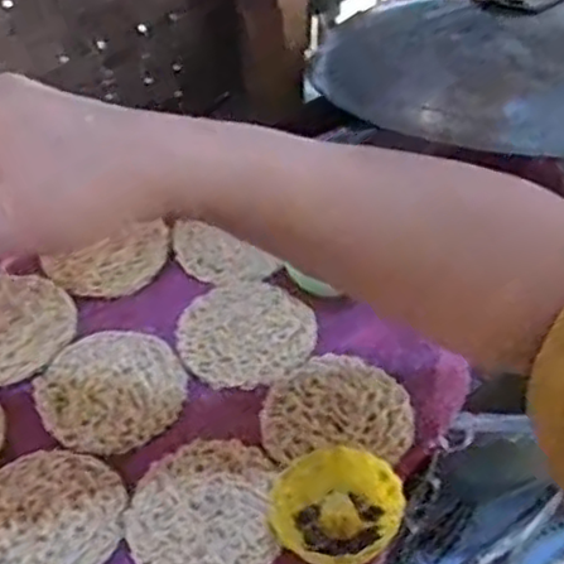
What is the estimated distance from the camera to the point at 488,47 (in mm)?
883

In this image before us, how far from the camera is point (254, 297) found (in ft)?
1.681

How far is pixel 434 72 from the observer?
863mm

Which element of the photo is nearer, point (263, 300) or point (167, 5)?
point (263, 300)

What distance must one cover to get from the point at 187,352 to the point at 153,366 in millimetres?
22

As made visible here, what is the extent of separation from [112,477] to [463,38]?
0.657 meters

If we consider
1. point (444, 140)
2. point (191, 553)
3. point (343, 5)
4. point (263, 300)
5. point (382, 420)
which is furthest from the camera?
point (343, 5)

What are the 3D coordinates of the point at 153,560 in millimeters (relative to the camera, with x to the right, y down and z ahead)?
(-60, 132, 391)

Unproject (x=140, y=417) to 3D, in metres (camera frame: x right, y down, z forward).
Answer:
(-0.077, 0.074, 0.453)

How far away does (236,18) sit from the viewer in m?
0.888

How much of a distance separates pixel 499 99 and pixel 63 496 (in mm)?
603

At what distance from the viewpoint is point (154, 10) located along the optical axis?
87.4 centimetres

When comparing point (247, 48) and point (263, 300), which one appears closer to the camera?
point (263, 300)

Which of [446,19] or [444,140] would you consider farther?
[446,19]

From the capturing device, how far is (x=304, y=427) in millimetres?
444

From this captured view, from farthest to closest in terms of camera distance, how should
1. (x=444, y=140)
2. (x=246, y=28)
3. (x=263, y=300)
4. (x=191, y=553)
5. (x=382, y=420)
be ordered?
1. (x=246, y=28)
2. (x=444, y=140)
3. (x=263, y=300)
4. (x=382, y=420)
5. (x=191, y=553)

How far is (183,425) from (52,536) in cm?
8.9

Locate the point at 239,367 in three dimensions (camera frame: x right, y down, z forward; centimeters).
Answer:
(-2.4, 5.0, 47.7)

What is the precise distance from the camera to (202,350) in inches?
19.19

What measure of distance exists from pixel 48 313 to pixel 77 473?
4.54 inches

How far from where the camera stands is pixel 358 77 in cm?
88.3

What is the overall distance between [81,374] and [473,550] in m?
0.360

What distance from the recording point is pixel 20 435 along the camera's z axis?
0.445 meters
